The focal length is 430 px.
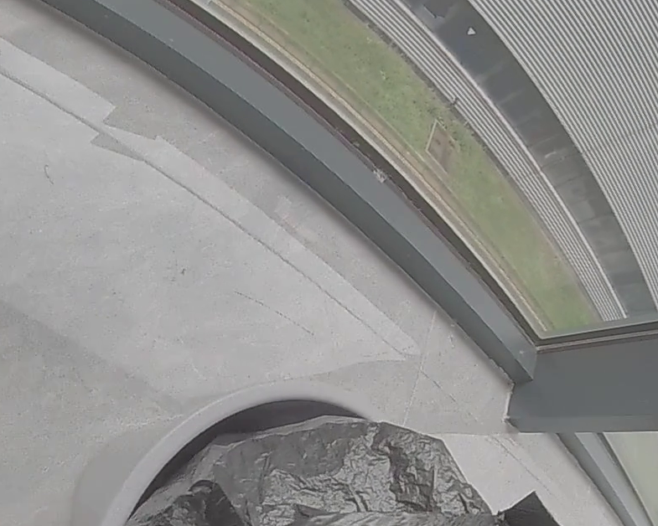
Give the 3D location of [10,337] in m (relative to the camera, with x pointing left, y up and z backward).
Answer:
(0.278, -0.050, -0.319)

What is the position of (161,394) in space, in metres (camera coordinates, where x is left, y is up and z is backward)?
(0.162, -0.125, -0.392)

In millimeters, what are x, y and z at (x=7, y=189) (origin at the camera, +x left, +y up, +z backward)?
(298, 90, -358)

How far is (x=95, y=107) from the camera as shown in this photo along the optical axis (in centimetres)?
44.7

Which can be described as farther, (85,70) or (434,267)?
(434,267)

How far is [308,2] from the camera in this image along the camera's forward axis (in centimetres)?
50.4

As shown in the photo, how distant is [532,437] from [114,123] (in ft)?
2.963

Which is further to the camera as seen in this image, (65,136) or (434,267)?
(434,267)

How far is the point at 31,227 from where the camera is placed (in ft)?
1.190

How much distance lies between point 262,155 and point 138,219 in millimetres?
196

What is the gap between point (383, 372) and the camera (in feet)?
1.951

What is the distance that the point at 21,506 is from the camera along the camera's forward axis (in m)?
0.273

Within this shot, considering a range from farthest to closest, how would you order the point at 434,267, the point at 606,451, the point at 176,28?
the point at 606,451
the point at 434,267
the point at 176,28

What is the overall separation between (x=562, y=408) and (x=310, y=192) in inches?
21.89

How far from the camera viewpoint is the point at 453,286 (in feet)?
2.220

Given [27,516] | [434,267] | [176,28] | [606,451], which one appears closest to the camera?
[27,516]

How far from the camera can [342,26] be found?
0.520 m

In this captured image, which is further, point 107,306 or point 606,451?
point 606,451

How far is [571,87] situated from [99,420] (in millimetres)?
629

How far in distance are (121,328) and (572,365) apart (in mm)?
748

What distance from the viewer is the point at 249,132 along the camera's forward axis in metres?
0.558

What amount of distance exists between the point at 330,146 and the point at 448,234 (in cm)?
23.2

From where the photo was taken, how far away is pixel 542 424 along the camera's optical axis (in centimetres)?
74.0
